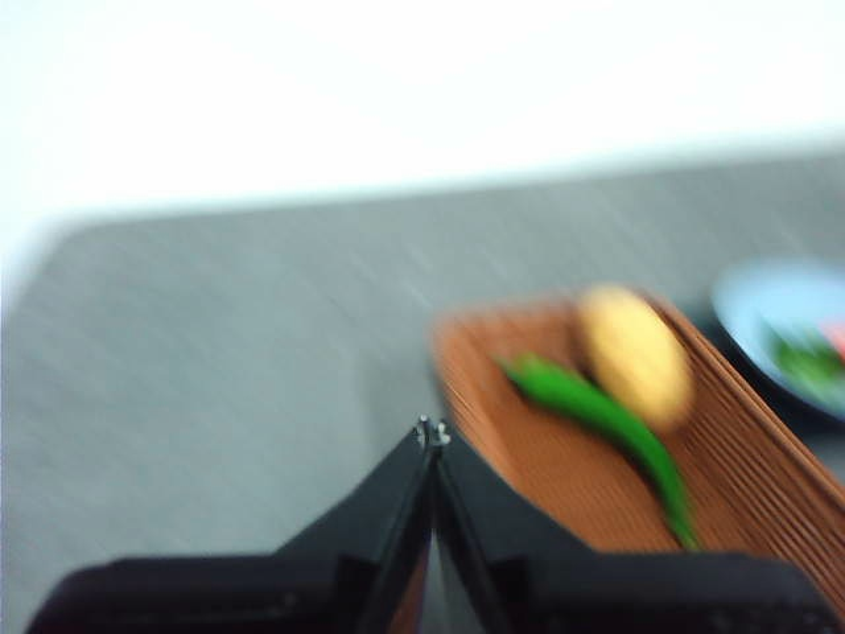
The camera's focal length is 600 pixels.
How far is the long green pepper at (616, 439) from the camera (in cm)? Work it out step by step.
Real size ≈ 15.6 cm
Edges: (527, 354), (688, 508)
Apparent size = √((688 − 527)² + (508 − 354)²) = 223 px
Distance = focal length × real size ÷ apparent size = 600 × 15.6 ÷ 223 = 42.0 cm
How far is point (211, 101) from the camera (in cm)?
69.5
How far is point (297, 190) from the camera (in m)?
0.774
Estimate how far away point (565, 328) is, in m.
0.471
